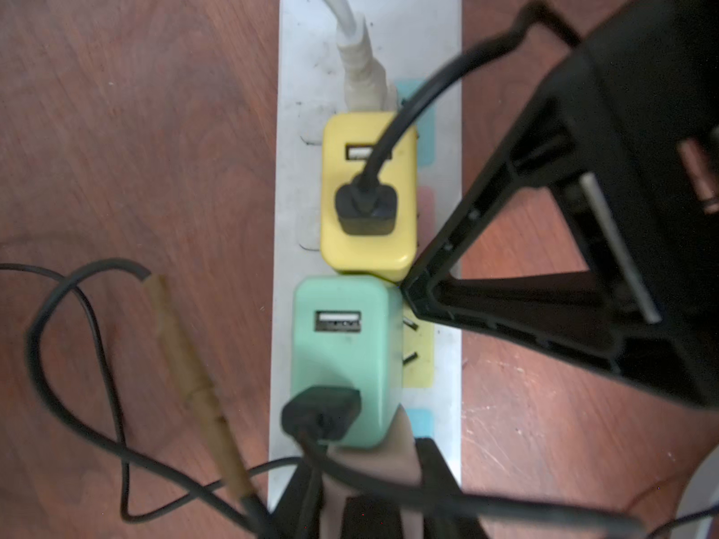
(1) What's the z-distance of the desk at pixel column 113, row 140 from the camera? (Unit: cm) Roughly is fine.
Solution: 17
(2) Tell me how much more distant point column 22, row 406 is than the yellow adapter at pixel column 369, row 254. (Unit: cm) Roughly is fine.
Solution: 9
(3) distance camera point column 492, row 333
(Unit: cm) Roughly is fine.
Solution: 9
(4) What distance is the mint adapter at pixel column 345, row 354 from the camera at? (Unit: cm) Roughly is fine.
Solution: 8
